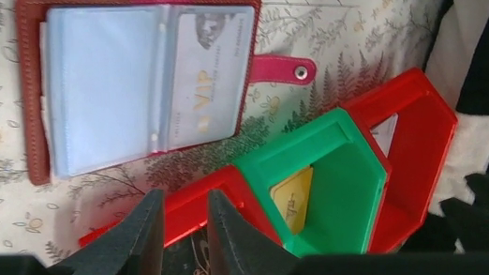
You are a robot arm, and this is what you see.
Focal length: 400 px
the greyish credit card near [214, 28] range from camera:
9.9in
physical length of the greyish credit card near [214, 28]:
3.7in
